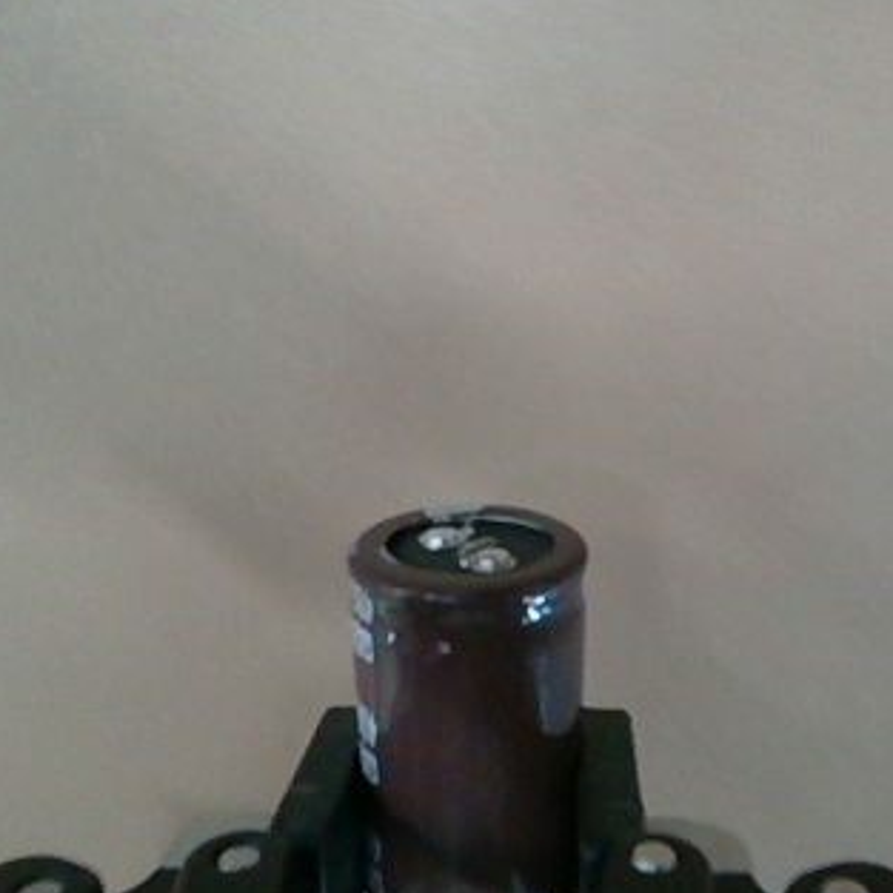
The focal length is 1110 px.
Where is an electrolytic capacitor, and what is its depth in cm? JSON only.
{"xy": [466, 757], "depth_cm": 13.3}
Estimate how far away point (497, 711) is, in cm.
13.2
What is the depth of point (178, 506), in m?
0.217
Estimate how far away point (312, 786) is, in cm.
13.7
